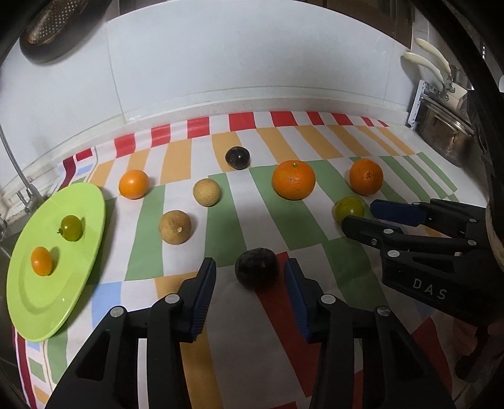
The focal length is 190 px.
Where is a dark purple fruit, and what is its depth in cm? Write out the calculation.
Position in the image: (256, 269)
Opposite edges: (236, 275), (278, 262)
Size in the image = √((278 - 236)² + (275 - 262)²) = 44 px
Actual size ≈ 2.9 cm
Distance from the camera = focal length · actual size / size in the image = 190 · 2.9 / 44 = 12.5 cm
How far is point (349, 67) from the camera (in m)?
0.279
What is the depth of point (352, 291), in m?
0.124
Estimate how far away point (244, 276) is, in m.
0.121
